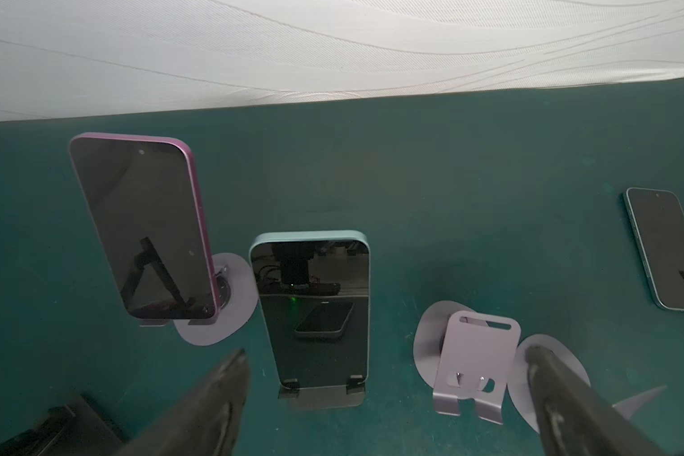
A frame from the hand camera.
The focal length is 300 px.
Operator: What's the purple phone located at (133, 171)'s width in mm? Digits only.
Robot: 76
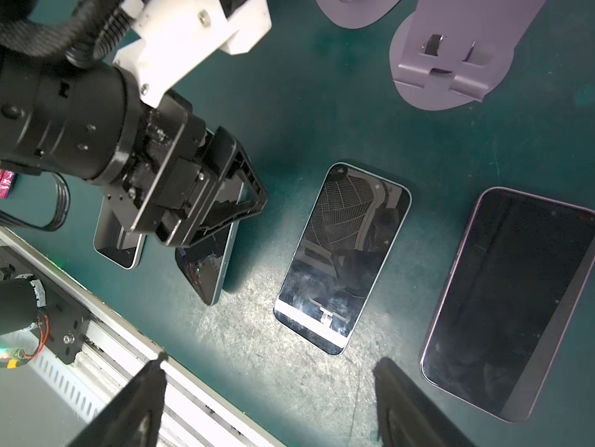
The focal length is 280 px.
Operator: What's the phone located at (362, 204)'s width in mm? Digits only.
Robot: 69
